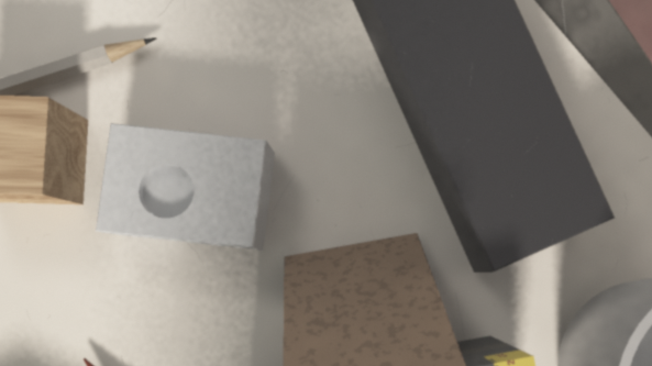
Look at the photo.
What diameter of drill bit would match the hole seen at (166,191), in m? Approximately 0.022 metres.
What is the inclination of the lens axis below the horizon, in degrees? Approximately 82 degrees.
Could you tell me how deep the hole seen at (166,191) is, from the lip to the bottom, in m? Approximately 0.005 metres.
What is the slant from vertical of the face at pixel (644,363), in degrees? Approximately 90 degrees.
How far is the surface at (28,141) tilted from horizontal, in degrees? Approximately 0 degrees.
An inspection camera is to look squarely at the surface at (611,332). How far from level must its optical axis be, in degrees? Approximately 1 degree.
